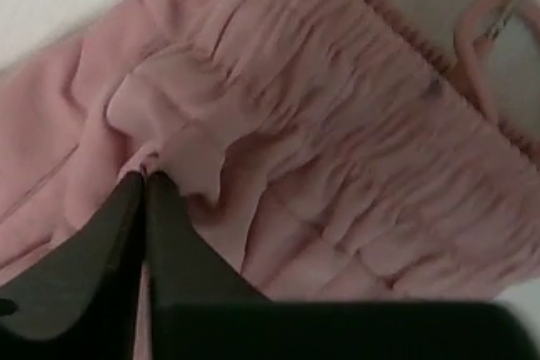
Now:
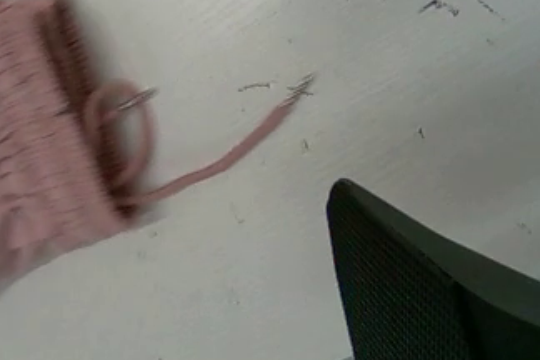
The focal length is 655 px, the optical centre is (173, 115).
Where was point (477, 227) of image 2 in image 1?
out of view
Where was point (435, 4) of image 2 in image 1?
hidden
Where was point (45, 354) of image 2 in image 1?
out of view
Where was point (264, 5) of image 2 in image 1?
hidden
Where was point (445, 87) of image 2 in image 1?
hidden
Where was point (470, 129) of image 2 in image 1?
hidden
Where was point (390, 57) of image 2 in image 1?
hidden
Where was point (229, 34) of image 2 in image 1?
hidden
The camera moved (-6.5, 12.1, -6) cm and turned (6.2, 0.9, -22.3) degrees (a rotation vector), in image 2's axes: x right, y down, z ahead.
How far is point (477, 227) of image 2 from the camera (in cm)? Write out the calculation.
Same point in image 1: out of view, so can't triangulate
Depth ≈ 28.8 cm
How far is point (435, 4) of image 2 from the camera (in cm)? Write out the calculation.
Same point in image 1: hidden, so can't triangulate
Depth ≈ 26.7 cm
